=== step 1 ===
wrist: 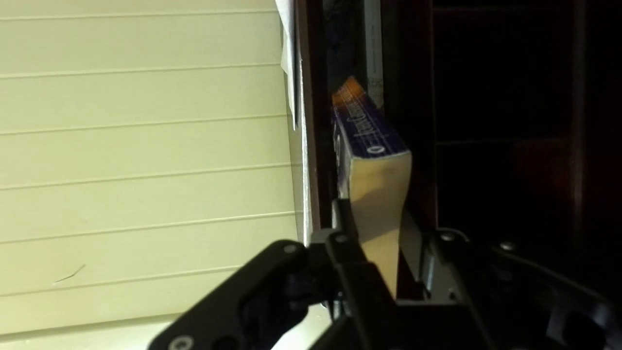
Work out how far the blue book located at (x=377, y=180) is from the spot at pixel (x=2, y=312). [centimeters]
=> 68.3cm
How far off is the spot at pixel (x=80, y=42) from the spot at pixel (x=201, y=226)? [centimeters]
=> 33.2cm
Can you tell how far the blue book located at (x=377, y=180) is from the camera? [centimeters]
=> 16.4cm
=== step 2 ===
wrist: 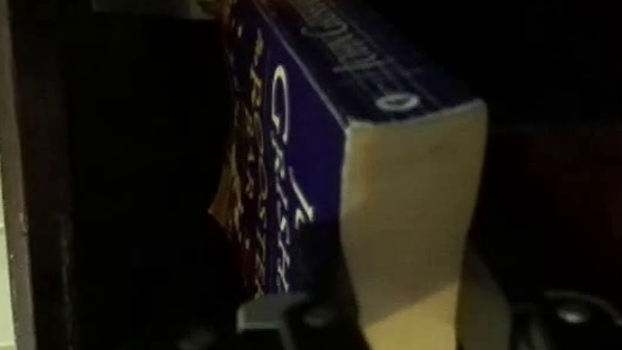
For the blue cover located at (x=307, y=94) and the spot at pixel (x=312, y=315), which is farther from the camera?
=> the blue cover located at (x=307, y=94)
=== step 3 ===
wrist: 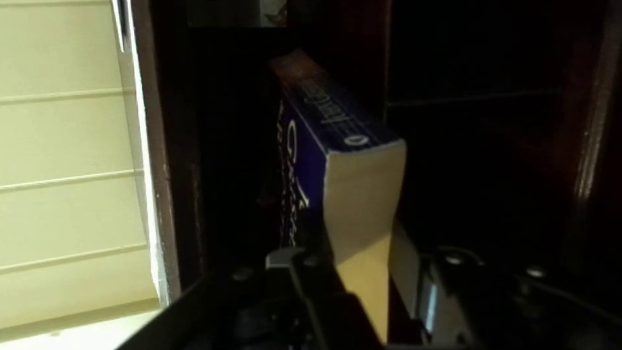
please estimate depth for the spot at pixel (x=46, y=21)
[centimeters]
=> 42.0cm
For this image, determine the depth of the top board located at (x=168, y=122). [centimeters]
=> 19.7cm
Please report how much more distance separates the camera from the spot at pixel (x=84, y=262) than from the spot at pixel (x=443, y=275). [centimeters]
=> 36.5cm
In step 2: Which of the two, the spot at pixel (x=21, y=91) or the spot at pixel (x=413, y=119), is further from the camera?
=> the spot at pixel (x=21, y=91)
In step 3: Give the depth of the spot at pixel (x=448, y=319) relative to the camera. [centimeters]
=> 11.5cm
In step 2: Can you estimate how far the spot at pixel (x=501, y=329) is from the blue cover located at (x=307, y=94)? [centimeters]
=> 6.6cm
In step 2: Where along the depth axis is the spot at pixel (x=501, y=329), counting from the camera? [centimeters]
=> 14.8cm
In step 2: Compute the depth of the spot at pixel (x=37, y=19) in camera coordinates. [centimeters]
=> 25.7cm
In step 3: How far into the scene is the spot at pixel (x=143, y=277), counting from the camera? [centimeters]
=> 52.0cm
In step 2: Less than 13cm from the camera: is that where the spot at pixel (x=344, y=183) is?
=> no
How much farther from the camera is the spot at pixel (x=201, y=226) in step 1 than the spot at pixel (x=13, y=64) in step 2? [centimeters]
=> 33.1cm
